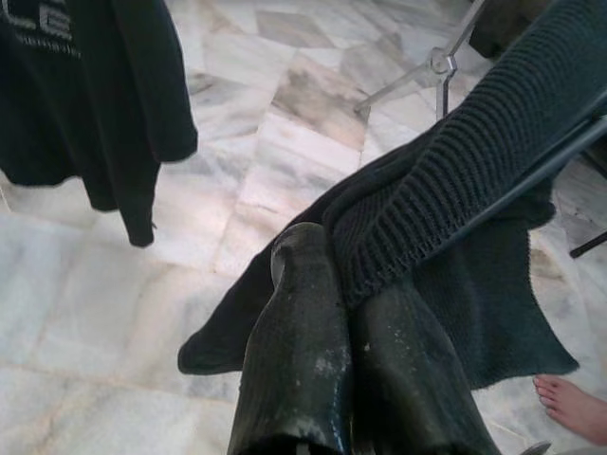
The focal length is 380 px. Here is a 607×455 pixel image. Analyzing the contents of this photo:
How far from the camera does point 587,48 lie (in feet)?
0.26

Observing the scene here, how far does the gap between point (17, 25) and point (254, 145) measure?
672mm

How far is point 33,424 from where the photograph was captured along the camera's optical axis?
59.7 cm

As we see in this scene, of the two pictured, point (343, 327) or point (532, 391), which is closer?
point (343, 327)

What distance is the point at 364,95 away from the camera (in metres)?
1.28

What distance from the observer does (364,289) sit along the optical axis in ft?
0.21

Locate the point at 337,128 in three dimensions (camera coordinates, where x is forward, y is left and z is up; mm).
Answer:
(1149, -101, 311)

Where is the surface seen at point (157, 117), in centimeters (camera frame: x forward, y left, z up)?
(36.4, 14.1, 11.0)

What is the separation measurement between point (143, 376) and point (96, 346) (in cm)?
10.5

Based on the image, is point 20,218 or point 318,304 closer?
point 318,304

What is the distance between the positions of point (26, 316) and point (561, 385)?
1079 millimetres

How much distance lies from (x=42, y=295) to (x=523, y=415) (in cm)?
98.2

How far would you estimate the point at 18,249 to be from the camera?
29.66 inches

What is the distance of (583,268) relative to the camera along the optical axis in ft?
3.35

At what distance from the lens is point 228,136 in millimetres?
1039

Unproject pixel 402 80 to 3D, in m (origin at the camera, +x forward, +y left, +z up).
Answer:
(1.012, -0.266, 0.406)

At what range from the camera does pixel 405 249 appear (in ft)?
0.22

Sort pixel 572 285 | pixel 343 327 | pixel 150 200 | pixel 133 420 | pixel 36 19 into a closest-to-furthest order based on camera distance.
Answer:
1. pixel 343 327
2. pixel 36 19
3. pixel 150 200
4. pixel 133 420
5. pixel 572 285

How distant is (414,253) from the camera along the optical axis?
6.5 cm

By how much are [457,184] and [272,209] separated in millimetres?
867

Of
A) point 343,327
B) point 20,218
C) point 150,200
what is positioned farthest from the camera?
point 20,218

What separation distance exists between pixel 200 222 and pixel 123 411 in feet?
1.33

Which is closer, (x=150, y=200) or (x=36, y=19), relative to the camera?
(x=36, y=19)
